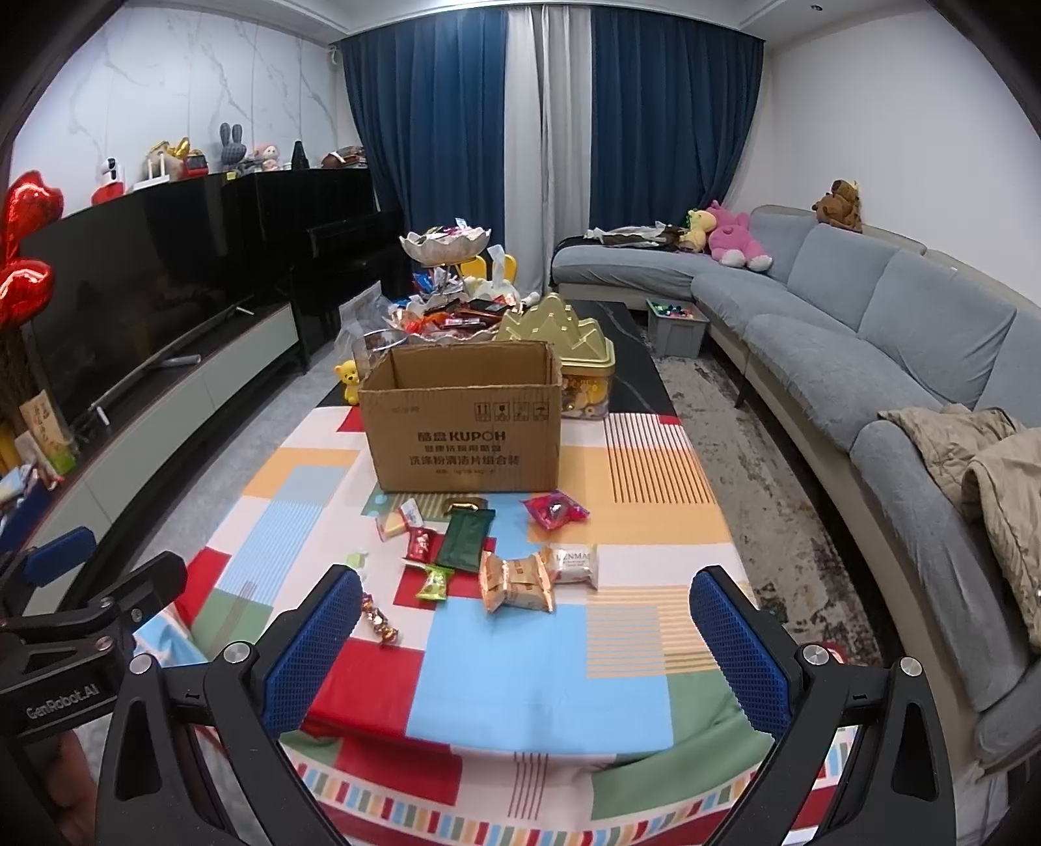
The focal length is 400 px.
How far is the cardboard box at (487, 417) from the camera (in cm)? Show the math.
Actual span ≈ 22.6 cm
Edge pixels: (363, 419), (560, 416)
Span in the image = sqrt((560 - 363)^2 + (419 - 416)^2) = 197 px
Distance from the camera = focal length * actual span / span in the image = 400 * 22.6 / 197 = 45.9 cm
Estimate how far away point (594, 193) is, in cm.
235.2
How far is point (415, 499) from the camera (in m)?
0.506
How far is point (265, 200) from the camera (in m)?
1.387
